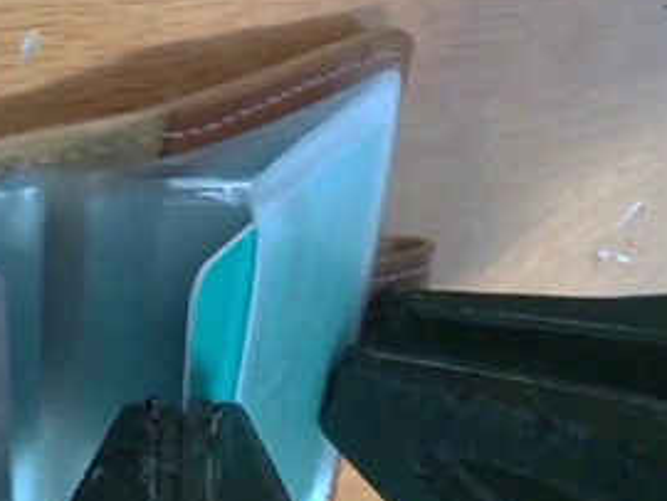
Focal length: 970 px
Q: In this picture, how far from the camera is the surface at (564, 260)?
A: 27.8 centimeters
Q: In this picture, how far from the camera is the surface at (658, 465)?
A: 12.5 centimeters
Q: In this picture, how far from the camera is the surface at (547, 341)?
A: 15.1 centimeters
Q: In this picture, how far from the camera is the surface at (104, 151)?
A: 9.5 centimeters
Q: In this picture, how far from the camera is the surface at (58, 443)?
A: 9.8 centimeters
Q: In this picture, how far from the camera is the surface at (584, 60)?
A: 23.6 centimeters
